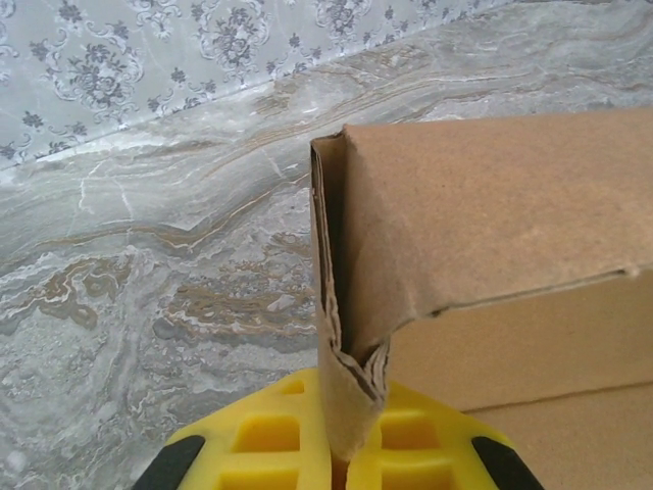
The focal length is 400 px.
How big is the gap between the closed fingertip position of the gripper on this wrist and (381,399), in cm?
3.8

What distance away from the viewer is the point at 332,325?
6.9 centimetres

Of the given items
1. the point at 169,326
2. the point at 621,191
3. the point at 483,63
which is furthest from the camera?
the point at 483,63

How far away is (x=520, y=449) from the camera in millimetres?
191

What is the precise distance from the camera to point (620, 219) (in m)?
0.068

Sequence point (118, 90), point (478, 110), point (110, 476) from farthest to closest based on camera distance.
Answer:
point (478, 110) → point (118, 90) → point (110, 476)

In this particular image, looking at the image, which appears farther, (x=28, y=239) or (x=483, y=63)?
(x=483, y=63)

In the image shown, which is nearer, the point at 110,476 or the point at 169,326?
the point at 110,476

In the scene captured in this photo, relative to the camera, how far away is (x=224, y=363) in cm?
21.2

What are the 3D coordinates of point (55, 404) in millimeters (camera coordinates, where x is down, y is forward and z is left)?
(79, 197, 137)

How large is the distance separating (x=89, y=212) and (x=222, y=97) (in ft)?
0.507

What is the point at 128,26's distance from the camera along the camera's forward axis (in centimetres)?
29.6

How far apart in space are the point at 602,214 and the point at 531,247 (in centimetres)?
1.8

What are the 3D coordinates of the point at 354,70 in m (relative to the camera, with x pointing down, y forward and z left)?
(-0.167, 0.382, -0.022)

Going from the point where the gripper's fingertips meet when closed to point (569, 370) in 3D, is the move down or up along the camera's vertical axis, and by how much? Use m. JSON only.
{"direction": "down", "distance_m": 0.024}

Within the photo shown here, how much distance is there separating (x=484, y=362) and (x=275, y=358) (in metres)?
0.105

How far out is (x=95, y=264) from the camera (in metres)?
0.246

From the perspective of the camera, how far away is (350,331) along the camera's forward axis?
0.256 ft

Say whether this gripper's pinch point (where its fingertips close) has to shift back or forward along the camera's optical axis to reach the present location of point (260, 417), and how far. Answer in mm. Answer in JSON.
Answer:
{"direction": "back", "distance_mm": 23}

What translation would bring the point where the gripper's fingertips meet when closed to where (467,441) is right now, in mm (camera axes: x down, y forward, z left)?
(-5, -32, -20)

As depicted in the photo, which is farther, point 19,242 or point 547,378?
point 19,242

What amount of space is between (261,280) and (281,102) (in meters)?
0.180

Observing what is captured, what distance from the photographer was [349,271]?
8.7 centimetres

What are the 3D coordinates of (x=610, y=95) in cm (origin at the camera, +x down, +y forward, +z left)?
(-14.0, 36.9, -26.0)

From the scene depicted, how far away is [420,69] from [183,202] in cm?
25.9

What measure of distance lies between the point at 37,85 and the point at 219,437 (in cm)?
33.4

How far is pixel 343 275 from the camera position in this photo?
0.091 metres
